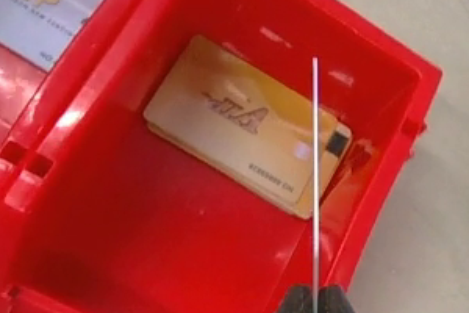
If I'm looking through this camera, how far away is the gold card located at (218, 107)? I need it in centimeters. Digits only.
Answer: 30
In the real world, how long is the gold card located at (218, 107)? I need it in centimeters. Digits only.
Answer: 8
